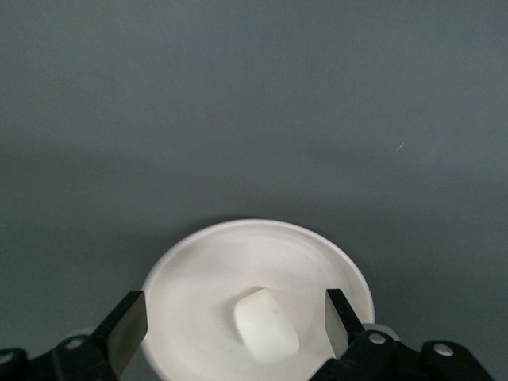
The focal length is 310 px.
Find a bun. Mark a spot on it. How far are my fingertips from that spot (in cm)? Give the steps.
Where the fingertips would meet: pixel (237, 310), depth ≈ 16.4 cm
Bun: pixel (266, 325), depth ≈ 28.1 cm
Ahead = object depth - fingertip depth = 28.1 - 16.4 = 11.7 cm
Right of the fingertips ≈ 1.9 cm
Down from the fingertips ≈ 5.8 cm
Total distance = sqrt(ahead^2 + right^2 + down^2) = sqrt(11.7^2 + 1.9^2 + 5.8^2) = 13.2 cm
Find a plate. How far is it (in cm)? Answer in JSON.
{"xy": [206, 278], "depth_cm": 26.8}
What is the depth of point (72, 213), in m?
0.267
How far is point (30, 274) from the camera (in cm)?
28.3
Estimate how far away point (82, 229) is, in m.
0.271
